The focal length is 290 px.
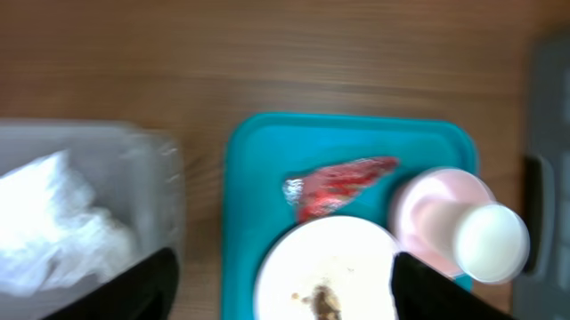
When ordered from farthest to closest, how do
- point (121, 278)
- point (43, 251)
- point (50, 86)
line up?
point (50, 86)
point (43, 251)
point (121, 278)

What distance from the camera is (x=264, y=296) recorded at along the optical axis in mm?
322

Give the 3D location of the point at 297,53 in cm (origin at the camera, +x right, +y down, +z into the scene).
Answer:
(1.4, -12.8, 34.4)

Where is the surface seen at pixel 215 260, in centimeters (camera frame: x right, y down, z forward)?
(-8.1, 11.5, 33.2)

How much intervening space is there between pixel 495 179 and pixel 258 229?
1.045ft

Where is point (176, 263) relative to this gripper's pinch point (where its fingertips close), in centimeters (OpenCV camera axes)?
(-3.5, 0.0, 0.1)

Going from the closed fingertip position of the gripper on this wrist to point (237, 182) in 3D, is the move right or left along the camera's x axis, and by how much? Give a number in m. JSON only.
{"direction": "left", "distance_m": 0.054}

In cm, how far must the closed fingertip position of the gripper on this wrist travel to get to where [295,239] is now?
23.6

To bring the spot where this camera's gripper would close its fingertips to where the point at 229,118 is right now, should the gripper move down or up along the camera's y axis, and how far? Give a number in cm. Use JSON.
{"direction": "up", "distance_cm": 8.2}

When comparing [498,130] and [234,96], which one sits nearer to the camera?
[234,96]

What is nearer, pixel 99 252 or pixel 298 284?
pixel 99 252

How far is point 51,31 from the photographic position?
308 mm

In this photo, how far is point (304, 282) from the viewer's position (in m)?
0.333

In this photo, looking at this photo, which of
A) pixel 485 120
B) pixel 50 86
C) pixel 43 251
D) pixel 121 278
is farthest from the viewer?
pixel 485 120

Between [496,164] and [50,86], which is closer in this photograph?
[50,86]

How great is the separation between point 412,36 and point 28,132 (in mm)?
457

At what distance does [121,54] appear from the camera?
318 mm

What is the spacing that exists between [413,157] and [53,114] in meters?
0.416

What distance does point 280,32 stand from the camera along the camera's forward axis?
0.341 metres

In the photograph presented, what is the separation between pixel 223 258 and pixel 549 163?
1.347 ft

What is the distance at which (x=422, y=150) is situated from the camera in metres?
0.362

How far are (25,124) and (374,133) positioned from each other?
38.9cm

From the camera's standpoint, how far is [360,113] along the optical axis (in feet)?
1.164

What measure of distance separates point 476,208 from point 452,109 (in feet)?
0.490

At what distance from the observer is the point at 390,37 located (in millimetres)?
359

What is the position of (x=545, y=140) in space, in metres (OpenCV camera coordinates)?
(0.324, -0.025, 0.357)

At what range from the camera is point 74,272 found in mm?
284
